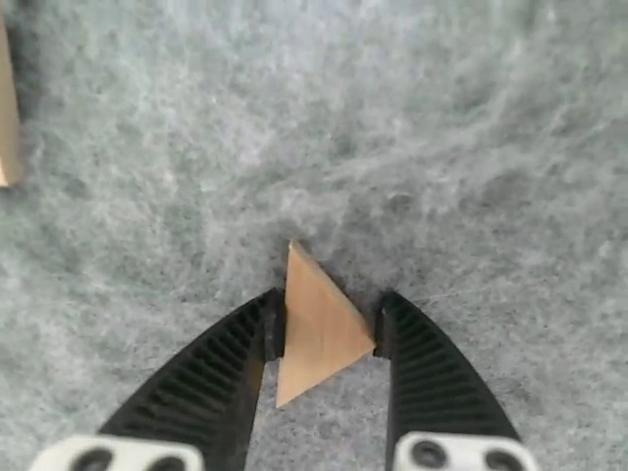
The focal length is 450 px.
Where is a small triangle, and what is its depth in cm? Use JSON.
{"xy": [314, 335], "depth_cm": 11.4}
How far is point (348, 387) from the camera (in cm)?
13.1
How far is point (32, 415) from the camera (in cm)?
13.3
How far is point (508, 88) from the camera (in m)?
0.10
